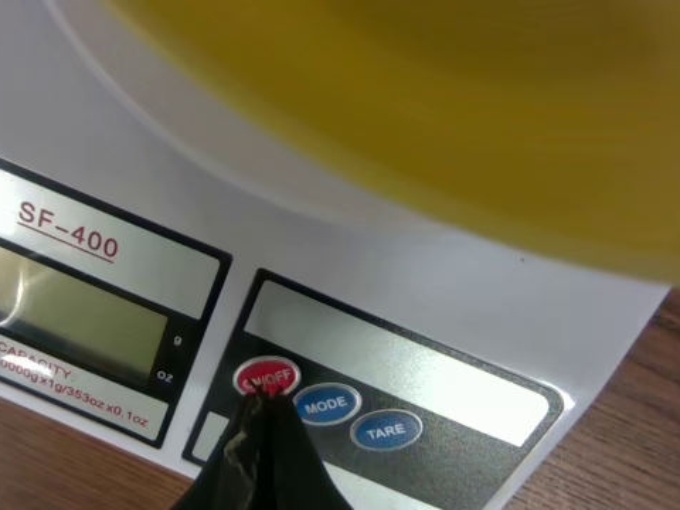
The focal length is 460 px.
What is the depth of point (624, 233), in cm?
8.0
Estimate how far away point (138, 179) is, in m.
0.09
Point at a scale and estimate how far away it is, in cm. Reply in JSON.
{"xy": [128, 285], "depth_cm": 9.9}
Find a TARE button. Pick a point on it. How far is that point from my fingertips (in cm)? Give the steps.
Where the fingertips would meet: at (271, 418), depth ≈ 9.5 cm
TARE button: at (386, 429), depth ≈ 10.2 cm
Ahead = object depth - fingertip depth = 10.2 - 9.5 = 0.7 cm
Right of the fingertips ≈ 2.5 cm
Down from the fingertips ≈ 0.5 cm
Distance = sqrt(ahead^2 + right^2 + down^2) = sqrt(0.7^2 + 2.5^2 + 0.5^2) = 2.6 cm
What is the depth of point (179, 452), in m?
0.11
